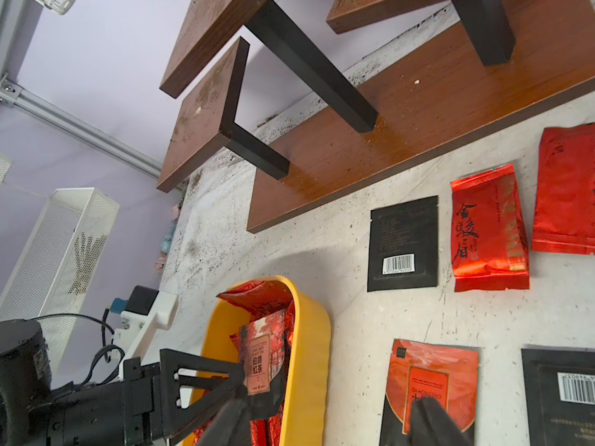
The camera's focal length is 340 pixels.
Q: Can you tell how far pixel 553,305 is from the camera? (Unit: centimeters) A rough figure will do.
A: The camera sees pixel 553,305 at a depth of 23 centimeters.
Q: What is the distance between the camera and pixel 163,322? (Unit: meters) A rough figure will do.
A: The range from the camera to pixel 163,322 is 0.38 meters.
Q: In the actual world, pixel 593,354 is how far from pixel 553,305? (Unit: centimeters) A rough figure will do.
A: Measured point to point, pixel 593,354 and pixel 553,305 are 4 centimeters apart.
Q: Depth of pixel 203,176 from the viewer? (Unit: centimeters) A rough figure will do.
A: The distance between the lens and pixel 203,176 is 82 centimeters.
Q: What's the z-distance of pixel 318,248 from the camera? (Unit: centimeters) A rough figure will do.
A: Along the camera's viewing axis, pixel 318,248 is 44 centimeters out.
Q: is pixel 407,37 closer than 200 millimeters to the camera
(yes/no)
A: no
